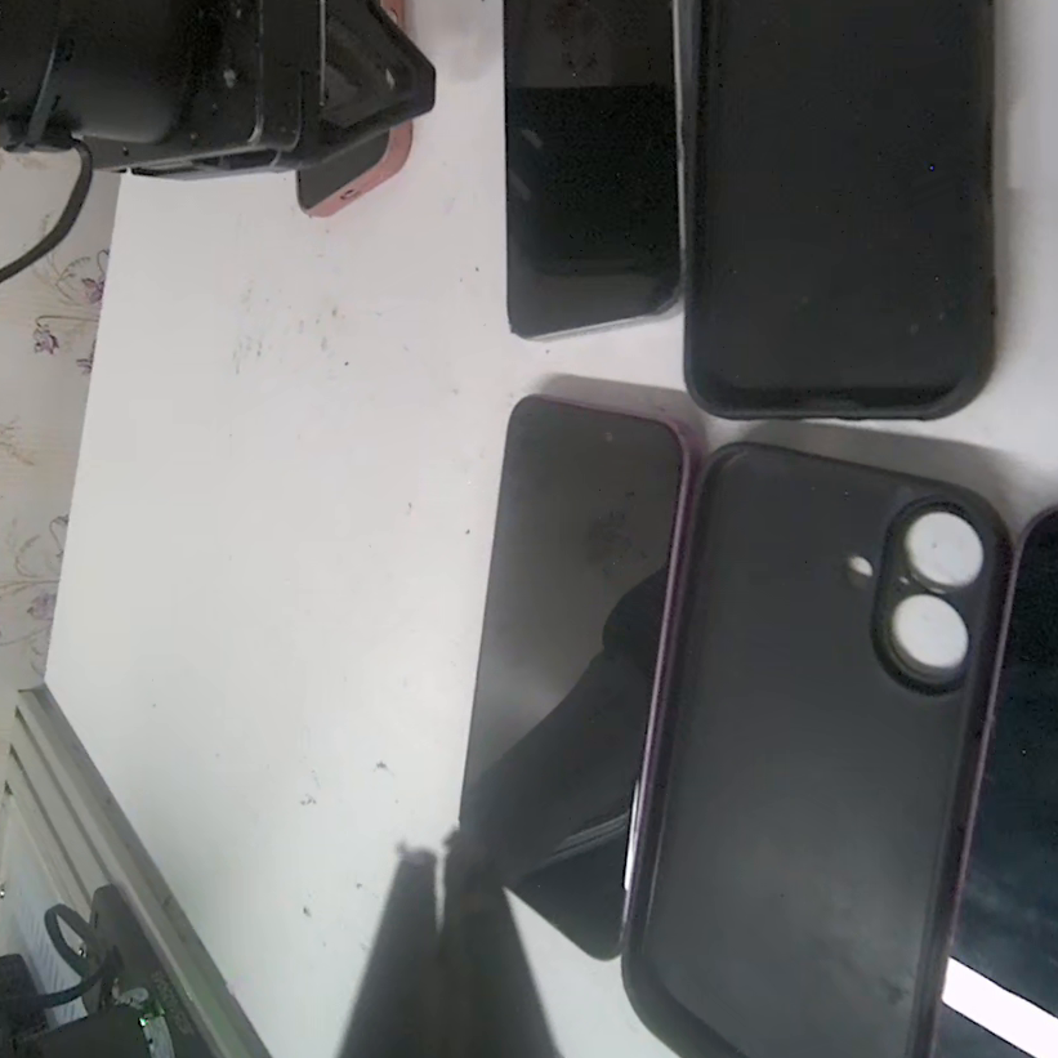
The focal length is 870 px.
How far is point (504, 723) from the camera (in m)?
0.283
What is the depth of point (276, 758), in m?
0.398
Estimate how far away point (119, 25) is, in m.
0.215
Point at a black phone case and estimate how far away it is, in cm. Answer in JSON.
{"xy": [844, 25], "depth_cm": 21.9}
